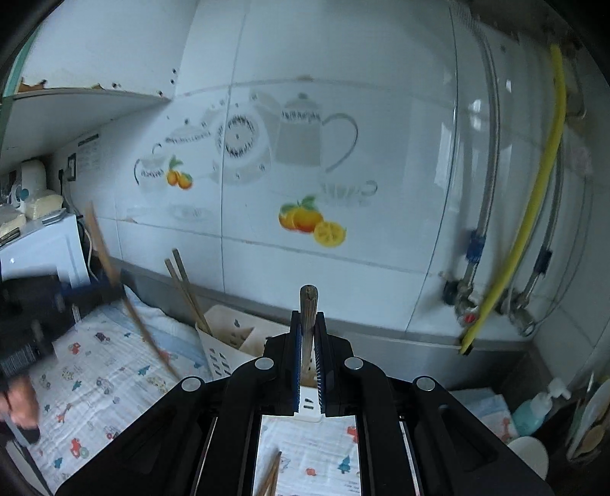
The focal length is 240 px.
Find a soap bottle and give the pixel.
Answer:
[534, 414]

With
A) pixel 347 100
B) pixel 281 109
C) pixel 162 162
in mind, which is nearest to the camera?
pixel 347 100

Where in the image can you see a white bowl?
(528, 456)

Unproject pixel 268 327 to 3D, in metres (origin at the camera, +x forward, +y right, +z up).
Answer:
(0.317, -0.050, -0.095)

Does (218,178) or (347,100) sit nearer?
(347,100)

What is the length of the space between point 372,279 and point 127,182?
528 mm

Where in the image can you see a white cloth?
(95,385)

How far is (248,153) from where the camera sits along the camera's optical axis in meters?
0.31

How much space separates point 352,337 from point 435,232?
8.21 inches

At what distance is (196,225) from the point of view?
38.0 cm

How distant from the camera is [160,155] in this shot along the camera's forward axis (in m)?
0.34

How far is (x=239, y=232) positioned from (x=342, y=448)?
374mm

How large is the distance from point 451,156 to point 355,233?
0.18 meters

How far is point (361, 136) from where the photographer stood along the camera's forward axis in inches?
10.71

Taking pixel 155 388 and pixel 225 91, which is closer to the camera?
pixel 225 91

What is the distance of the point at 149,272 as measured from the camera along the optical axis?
0.45 metres

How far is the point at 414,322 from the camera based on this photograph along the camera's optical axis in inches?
13.88

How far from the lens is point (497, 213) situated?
0.25 metres

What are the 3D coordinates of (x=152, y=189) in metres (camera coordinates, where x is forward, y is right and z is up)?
(0.374, -0.295, 0.137)

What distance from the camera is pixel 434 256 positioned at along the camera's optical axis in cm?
30.6
